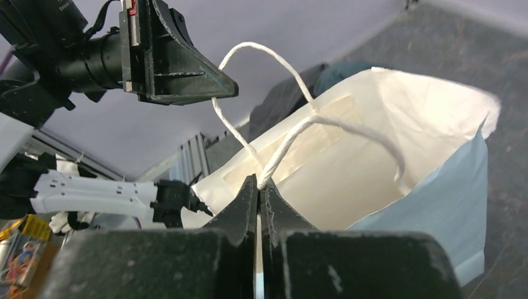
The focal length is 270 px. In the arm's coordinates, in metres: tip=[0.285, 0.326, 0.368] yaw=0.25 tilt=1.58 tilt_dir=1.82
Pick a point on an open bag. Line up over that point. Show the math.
Open bag: at (348, 168)
Going straight down, the gripper lands: below the picture
Gap right in the picture ≈ 0.037 m
Gap up in the picture ≈ 0.065 m
Picture right, in the arm's axes = (cos(yaw), sin(yaw)) = (cos(0.25), sin(0.25)) = (0.969, 0.247)
Picture up, in the arm's axes = (-sin(yaw), cos(yaw)) = (-0.247, 0.969)
Move = gap right × picture right + gap up × picture up = 0.037 × (0.969, 0.247) + 0.065 × (-0.247, 0.969) = (0.020, 0.072) m
New position = tip + move = (0.285, 0.326) + (0.020, 0.072) = (0.305, 0.398) m
Length of the move = √(0.020² + 0.072²) = 0.075 m
Lined up before the move (within 0.02 m)? 0.075 ≥ 0.02, so no
